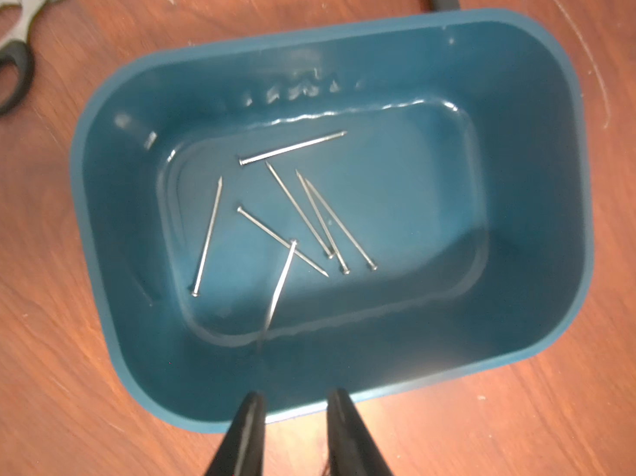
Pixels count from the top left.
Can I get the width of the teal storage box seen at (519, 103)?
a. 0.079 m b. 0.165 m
b
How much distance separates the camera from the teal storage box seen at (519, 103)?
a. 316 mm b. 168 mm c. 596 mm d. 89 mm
b
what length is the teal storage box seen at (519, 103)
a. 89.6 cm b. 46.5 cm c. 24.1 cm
c
